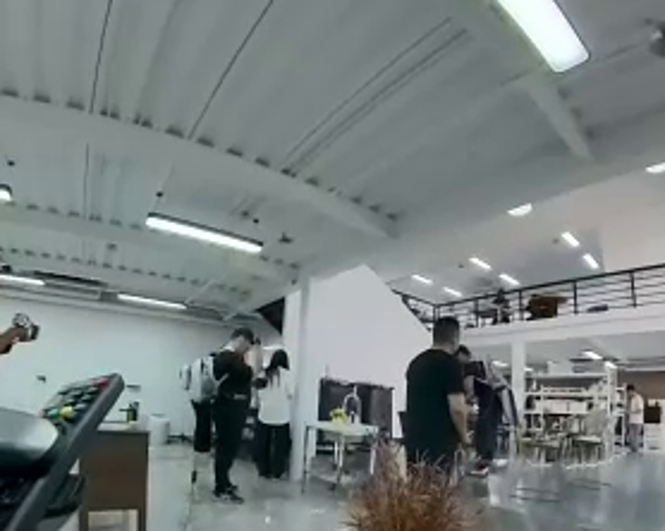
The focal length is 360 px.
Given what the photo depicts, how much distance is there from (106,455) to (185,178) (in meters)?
2.415

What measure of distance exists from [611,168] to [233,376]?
11.520 feet

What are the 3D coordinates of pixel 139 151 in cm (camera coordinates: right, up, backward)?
(-137.2, 89.5, -253.8)

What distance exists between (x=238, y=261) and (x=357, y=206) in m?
2.102

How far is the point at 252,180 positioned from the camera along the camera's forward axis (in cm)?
300.4

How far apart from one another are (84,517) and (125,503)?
0.306 m

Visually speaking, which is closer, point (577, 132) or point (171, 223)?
point (577, 132)

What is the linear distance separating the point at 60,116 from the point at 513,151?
3.155 metres

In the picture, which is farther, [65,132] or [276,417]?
[276,417]

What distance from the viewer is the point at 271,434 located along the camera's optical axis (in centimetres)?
391.2

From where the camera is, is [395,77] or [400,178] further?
[400,178]

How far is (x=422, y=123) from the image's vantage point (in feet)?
8.262

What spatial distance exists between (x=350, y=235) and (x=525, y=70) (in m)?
2.668

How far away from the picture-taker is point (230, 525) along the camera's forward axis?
2.275 m

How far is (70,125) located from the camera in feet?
7.259

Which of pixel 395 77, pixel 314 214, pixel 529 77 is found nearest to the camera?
pixel 529 77

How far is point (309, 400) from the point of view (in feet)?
13.820

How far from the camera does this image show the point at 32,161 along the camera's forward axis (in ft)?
8.940

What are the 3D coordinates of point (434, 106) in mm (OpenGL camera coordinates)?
(644, 1033, -2363)

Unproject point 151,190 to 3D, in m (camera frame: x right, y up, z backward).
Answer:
(-1.711, 0.797, -3.385)

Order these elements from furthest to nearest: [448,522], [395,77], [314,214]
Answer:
[314,214] > [395,77] > [448,522]

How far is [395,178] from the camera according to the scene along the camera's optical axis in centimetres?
315.7

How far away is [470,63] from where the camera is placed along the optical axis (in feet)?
6.564
